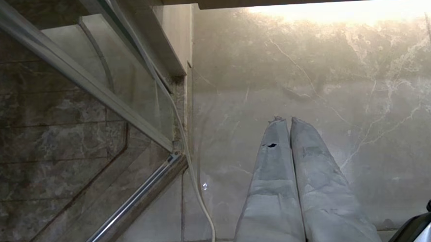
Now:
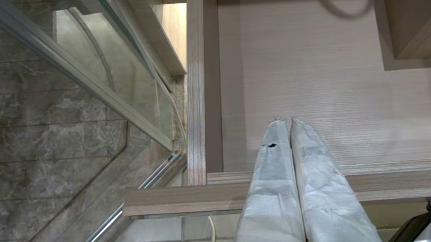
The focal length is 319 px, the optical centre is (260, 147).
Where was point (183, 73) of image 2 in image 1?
[183, 74]
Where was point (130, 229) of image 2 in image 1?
[130, 230]
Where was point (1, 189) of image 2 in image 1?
[0, 190]
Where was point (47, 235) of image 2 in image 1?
[46, 236]
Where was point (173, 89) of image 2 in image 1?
[173, 90]
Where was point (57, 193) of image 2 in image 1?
[56, 194]
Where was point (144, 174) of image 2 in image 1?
[144, 175]
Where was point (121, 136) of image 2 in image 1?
[121, 137]
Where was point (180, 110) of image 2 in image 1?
[180, 111]
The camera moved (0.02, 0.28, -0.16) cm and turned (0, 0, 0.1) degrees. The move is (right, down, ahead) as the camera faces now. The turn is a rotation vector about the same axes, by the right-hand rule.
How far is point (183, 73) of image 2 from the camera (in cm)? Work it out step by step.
Match in image 1: (183, 74)
Lens distortion: small
Corrected for the turn = (183, 74) rotated by (0, 0, -0.1) degrees = (183, 74)
Shift in y = 74 - 73 = 1 px, too small to triangulate
Depth ≈ 67.7 cm
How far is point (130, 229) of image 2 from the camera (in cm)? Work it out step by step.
Match in image 1: (130, 230)
Lens distortion: small
Corrected for the turn = (130, 230) rotated by (0, 0, -0.1) degrees = (130, 230)
Shift in y = 230 - 229 = 1 px, too small to triangulate
Depth ≈ 64.4 cm
